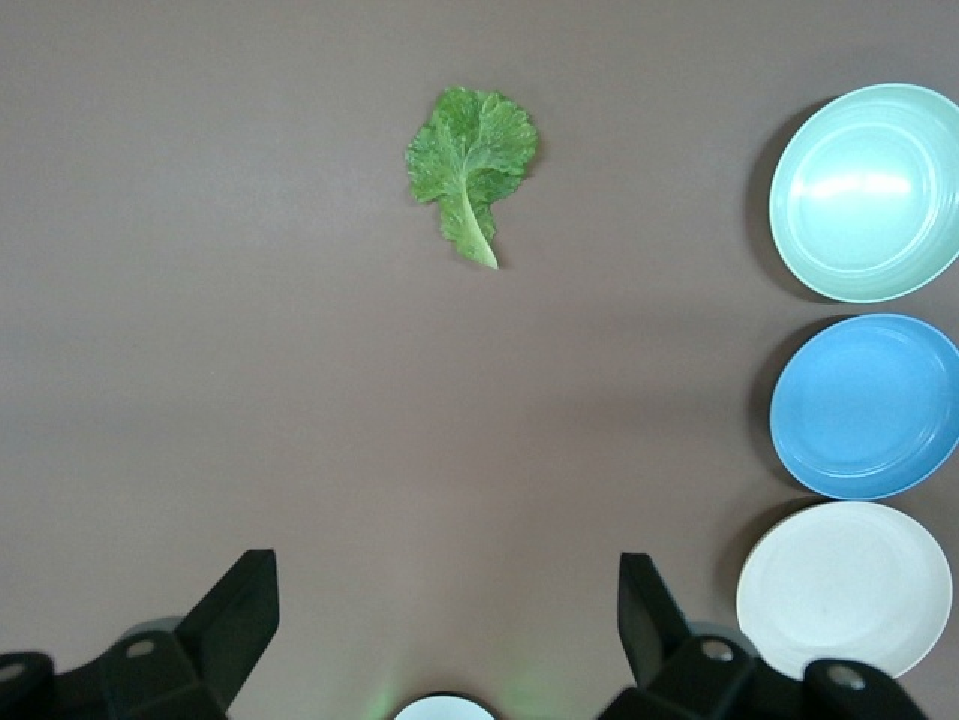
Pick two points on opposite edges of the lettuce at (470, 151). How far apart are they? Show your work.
True size ≈ 14.0 cm
Edge pixels: (443, 234), (490, 91)
Size in pixels = √((490 - 443)² + (234 - 91)²) = 151 px
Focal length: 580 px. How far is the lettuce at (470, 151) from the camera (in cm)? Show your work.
Depth = focal length × true size / size in pixels = 580 × 14.0 / 151 = 53.8 cm
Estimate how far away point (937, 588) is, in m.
0.627
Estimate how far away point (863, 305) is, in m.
0.589
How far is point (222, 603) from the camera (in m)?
0.124
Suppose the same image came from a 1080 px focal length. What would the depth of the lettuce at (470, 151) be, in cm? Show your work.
Depth = focal length × true size / size in pixels = 1080 × 14.0 / 151 = 100.1 cm
